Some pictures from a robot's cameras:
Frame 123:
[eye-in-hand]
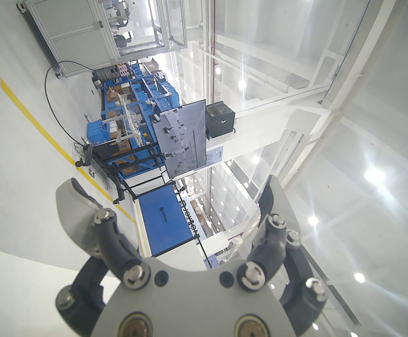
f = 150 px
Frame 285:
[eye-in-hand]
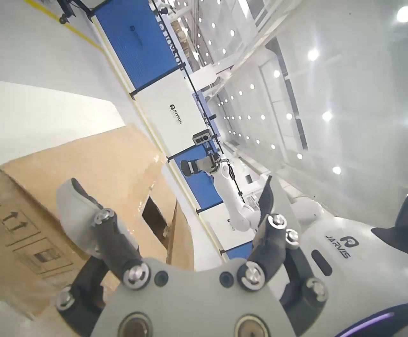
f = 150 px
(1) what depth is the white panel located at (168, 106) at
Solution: ~2.8 metres
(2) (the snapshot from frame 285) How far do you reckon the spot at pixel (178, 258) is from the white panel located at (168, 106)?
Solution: ~2.9 metres
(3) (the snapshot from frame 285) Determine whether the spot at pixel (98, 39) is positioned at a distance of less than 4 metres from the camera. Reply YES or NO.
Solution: YES
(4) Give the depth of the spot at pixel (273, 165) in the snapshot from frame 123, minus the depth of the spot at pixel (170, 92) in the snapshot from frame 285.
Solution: 1.6 metres
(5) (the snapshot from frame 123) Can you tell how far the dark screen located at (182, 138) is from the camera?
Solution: ~2.3 metres
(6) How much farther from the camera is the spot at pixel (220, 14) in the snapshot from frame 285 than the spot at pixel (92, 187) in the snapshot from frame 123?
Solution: 3.1 metres
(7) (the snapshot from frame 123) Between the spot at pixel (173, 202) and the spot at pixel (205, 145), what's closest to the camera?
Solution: the spot at pixel (205, 145)
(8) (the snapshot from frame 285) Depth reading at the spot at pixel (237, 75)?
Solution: ~6.3 metres
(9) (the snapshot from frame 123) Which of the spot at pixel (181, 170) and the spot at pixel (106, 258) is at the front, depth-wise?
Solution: the spot at pixel (106, 258)
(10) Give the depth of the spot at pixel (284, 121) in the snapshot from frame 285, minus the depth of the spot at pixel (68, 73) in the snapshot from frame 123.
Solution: 3.2 metres
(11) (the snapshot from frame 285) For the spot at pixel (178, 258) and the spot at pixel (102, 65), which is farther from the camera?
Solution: the spot at pixel (102, 65)
